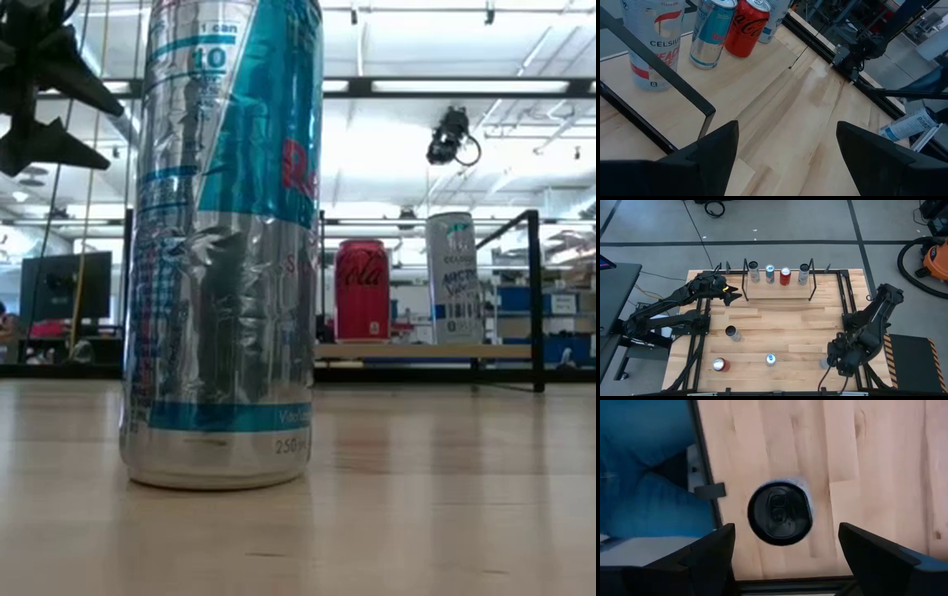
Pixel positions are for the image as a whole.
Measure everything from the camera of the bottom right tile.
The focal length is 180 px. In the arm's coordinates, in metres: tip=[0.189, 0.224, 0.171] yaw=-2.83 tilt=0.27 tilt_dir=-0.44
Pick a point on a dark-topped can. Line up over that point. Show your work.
Dark-topped can: pixel (780, 513)
Spot straight below the gripper: (793, 516)
Offset right in the picture ≈ -0.010 m
Offset up in the picture ≈ 0.002 m
Picture right, in the arm's axes = (cos(yaw), sin(yaw)) = (cos(-2.83), sin(-2.83)) = (-0.952, -0.307)
Picture up, in the arm's axes = (-sin(yaw), cos(yaw)) = (0.307, -0.952)
Move = offset right × picture right + offset up × picture up = -0.010 × (-0.952, -0.307) + 0.002 × (0.307, -0.952) = (0.010, 0.001) m
Goal = tip + move = (0.189, 0.224) + (0.010, 0.001) = (0.199, 0.225) m
Distance to move = √(0.010² + 0.001²) = 0.010 m
Already lined up (within 0.02 m)? 0.010 < 0.02, so yes
